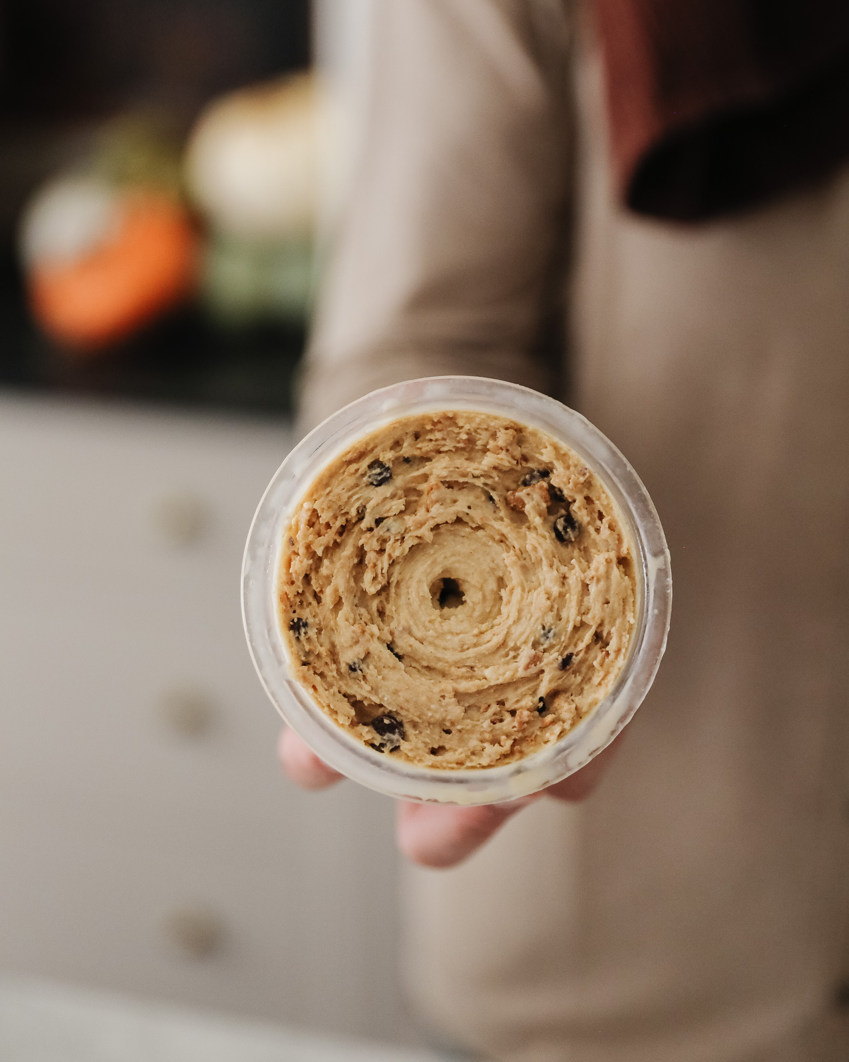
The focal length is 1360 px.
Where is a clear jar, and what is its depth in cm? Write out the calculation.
Position in the image: (395, 768)
Opposite edges: (293, 449), (614, 736)
Size in pixels = √((614 − 293)² + (736 − 449)²) = 431 px
Actual size ≈ 10.1 cm
Depth = focal length × actual size ÷ size in pixels = 1360 × 10.1 ÷ 431 = 31.9 cm
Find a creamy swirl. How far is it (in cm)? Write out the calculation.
Position in the image: (456, 590)
Opposite edges: (281, 571), (632, 610)
Size in pixels = √((632 − 281)² + (610 − 571)²) = 353 px
Actual size ≈ 8.1 cm
Depth = focal length × actual size ÷ size in pixels = 1360 × 8.1 ÷ 353 = 31.2 cm
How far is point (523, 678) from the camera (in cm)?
31.4
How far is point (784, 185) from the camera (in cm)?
43.1
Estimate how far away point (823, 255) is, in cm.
40.3
